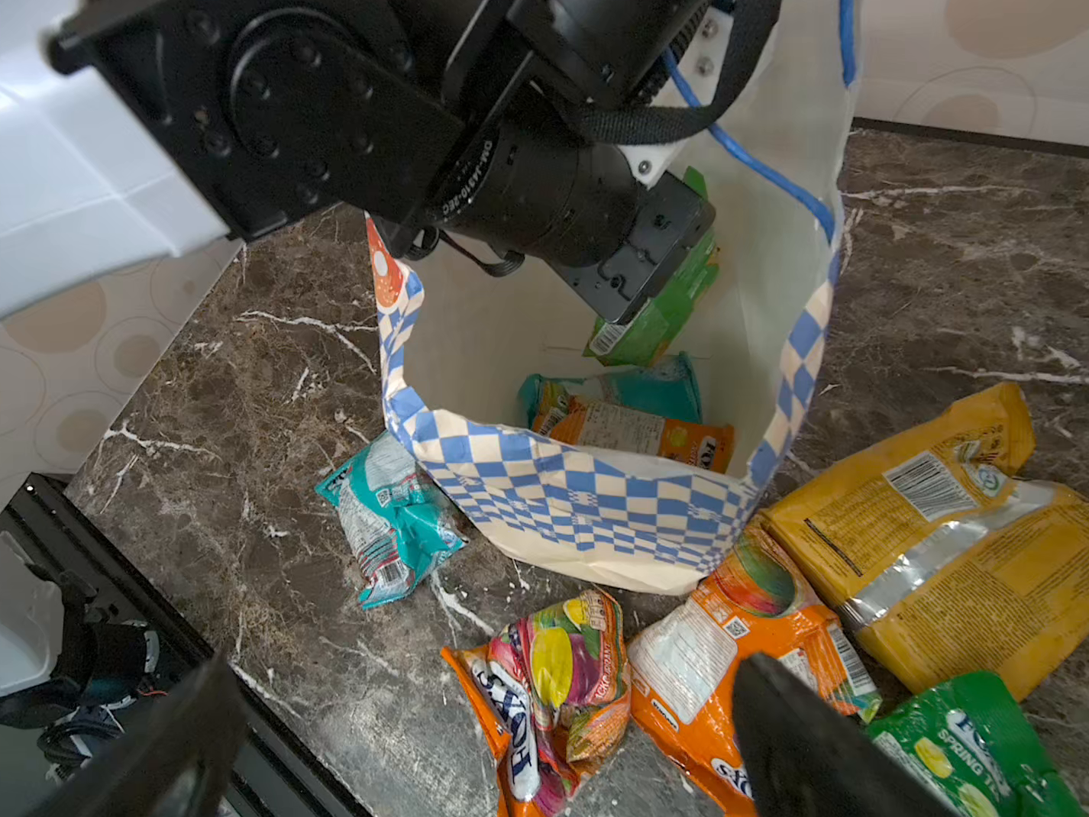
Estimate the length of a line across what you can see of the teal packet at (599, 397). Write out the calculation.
Real size ≈ 14.7 cm
Edges: (523, 406), (697, 387)
Apparent size = sqrt((697 - 523)^2 + (406 - 387)^2) = 175 px
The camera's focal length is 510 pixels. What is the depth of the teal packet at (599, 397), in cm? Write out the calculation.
Distance = focal length * real size / apparent size = 510 * 14.7 / 175 = 42.8 cm
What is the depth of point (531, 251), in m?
0.211
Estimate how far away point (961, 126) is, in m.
0.492
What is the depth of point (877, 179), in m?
0.474
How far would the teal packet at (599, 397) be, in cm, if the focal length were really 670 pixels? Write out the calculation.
Distance = focal length * real size / apparent size = 670 * 14.7 / 175 = 56.3 cm
